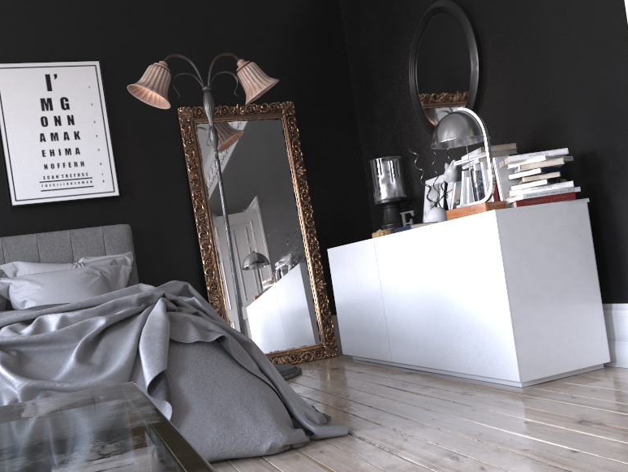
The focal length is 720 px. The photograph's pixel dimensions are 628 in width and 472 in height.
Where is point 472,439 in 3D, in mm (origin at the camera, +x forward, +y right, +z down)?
(2647, 597, 766)

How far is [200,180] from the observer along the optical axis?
5870mm

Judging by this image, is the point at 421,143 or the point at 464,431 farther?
the point at 421,143

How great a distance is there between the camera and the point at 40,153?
5544 mm

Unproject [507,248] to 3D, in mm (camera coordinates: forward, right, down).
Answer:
(3430, 934, 58)

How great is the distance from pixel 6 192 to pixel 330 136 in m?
2.64

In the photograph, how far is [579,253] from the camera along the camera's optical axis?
140 inches

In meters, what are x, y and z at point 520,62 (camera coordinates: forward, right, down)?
(4.17, 1.20, -1.00)

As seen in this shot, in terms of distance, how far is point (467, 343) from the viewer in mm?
3807

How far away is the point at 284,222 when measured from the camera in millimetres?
6037

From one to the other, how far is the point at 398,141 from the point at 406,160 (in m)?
0.18

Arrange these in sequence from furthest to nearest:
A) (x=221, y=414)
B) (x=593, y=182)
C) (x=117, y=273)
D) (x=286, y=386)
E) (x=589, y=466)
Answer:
1. (x=117, y=273)
2. (x=593, y=182)
3. (x=286, y=386)
4. (x=221, y=414)
5. (x=589, y=466)

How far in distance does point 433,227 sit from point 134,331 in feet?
5.85

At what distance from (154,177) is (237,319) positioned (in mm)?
1310

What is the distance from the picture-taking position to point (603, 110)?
357cm

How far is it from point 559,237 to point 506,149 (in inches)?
28.9

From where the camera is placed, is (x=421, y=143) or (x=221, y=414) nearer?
(x=221, y=414)

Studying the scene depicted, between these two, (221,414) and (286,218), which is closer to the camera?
(221,414)

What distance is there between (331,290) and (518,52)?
2.77 metres

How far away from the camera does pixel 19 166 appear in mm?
5493

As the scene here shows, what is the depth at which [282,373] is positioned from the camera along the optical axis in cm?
503

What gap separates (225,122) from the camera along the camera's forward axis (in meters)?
6.04

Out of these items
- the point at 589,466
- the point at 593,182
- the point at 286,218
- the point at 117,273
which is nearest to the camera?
the point at 589,466
